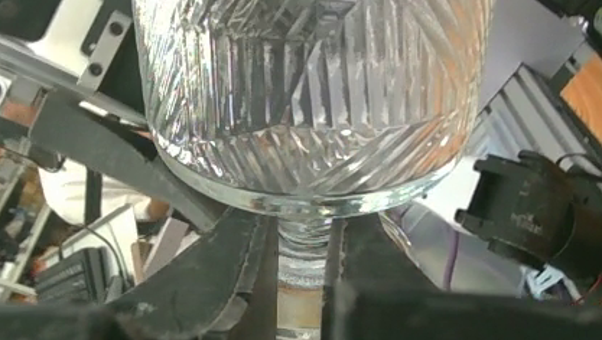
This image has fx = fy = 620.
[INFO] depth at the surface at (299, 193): 10 cm
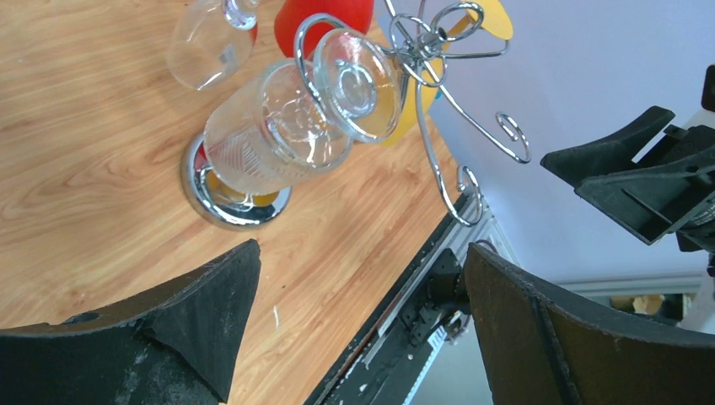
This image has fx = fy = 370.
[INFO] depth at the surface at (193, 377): 9 cm
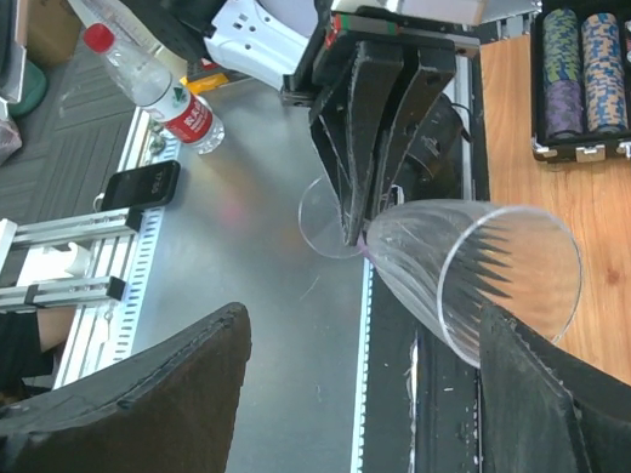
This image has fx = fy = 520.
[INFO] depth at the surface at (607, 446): 6 cm
